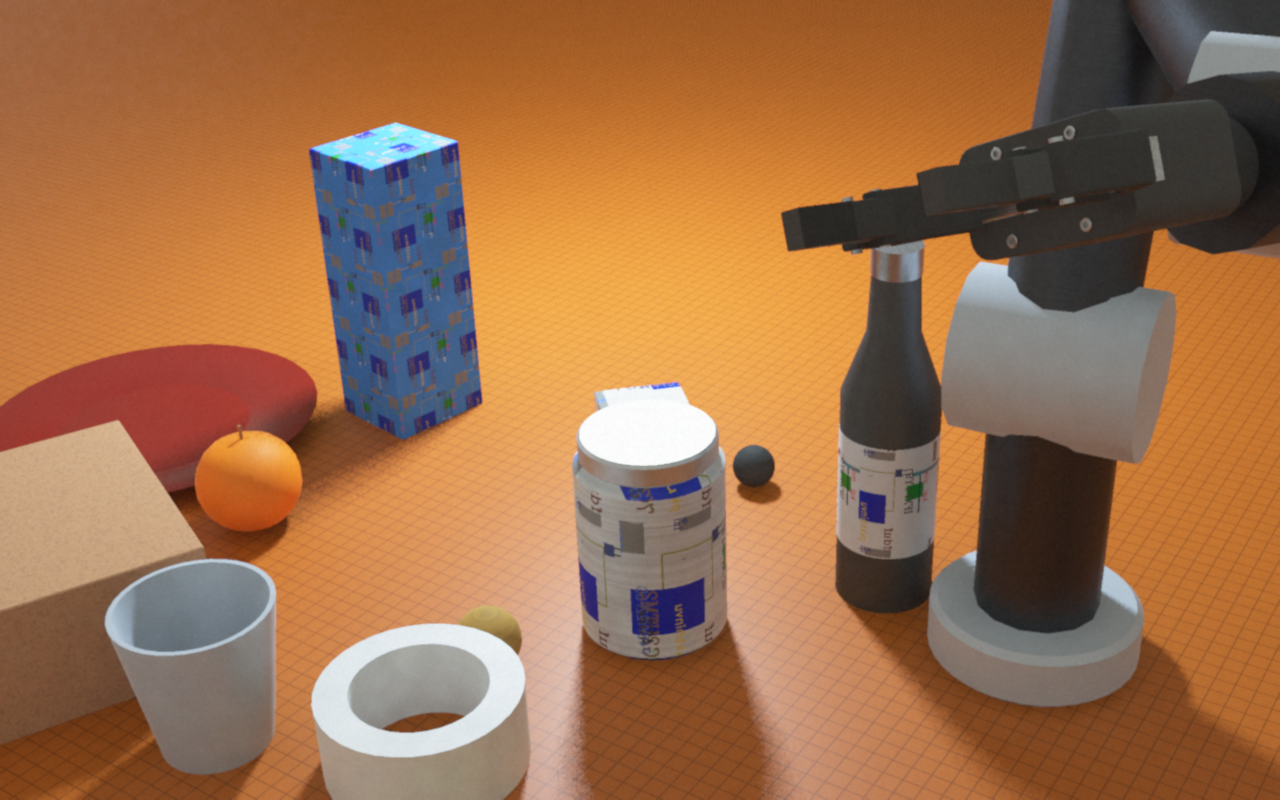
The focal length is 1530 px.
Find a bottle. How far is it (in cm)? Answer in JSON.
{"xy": [889, 446], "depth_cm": 88.8}
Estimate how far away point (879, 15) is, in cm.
228.0
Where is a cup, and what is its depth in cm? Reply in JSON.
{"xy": [210, 684], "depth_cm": 79.7}
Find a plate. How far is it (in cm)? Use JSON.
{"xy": [167, 402], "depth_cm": 122.4}
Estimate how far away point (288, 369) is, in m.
1.25
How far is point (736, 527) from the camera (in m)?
1.03
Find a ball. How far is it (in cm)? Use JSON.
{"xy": [753, 466], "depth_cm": 106.3}
